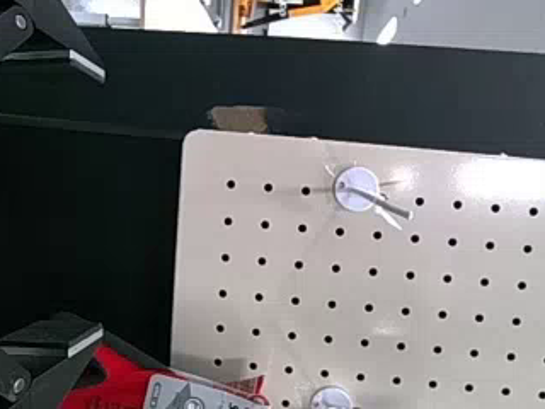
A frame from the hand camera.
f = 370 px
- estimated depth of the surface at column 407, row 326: 292 millimetres.
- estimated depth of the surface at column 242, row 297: 297 millimetres.
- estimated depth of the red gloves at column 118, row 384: 256 millimetres.
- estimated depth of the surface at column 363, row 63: 310 millimetres.
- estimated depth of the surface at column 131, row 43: 321 millimetres.
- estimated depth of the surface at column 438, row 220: 283 millimetres.
